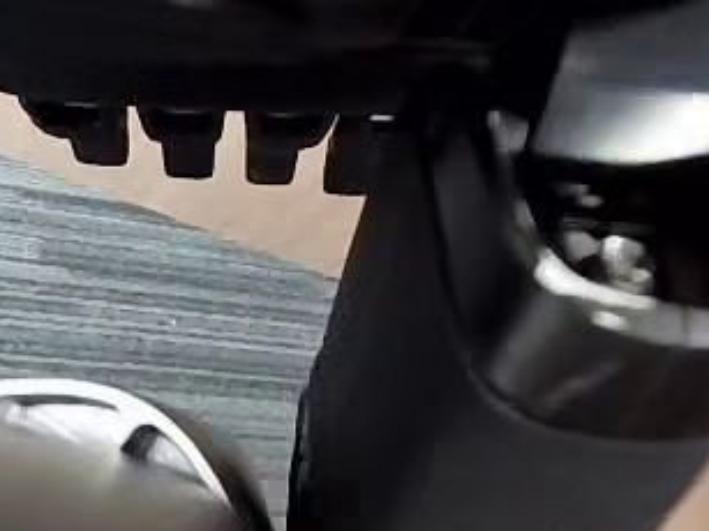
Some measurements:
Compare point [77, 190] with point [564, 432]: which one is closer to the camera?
point [564, 432]
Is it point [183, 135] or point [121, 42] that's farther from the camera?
point [183, 135]
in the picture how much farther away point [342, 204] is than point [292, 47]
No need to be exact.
37 centimeters
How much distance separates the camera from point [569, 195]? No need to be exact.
5 centimeters
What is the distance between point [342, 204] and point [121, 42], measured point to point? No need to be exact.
37 centimeters
